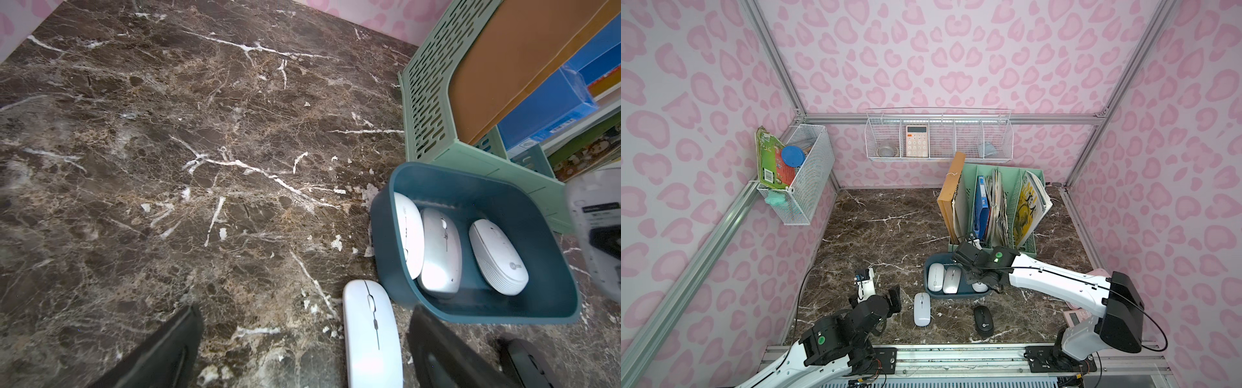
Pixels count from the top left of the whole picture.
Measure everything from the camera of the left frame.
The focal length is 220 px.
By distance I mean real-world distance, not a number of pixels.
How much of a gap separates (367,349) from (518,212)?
293mm

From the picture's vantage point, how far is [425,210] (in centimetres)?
30.4

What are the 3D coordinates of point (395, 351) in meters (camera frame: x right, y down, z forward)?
(0.089, 0.145, 0.211)

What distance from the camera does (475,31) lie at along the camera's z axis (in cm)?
29.1

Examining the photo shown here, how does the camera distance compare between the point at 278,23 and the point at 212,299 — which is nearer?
the point at 212,299

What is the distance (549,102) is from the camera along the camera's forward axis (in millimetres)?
260

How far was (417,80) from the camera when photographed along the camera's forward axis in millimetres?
401

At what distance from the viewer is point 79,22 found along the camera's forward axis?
1.002 feet

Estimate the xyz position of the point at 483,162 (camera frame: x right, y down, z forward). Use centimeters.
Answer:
(24.0, -3.9, 28.8)

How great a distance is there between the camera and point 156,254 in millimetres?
214

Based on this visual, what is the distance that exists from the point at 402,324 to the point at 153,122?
0.376m

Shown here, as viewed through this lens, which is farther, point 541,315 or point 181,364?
point 541,315

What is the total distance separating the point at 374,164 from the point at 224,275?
0.258 m

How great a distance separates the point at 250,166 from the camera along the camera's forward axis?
0.282 metres

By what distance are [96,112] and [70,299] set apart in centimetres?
19.6

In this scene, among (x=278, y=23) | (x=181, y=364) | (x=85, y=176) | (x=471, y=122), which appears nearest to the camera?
(x=181, y=364)

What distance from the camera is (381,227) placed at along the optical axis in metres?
0.253
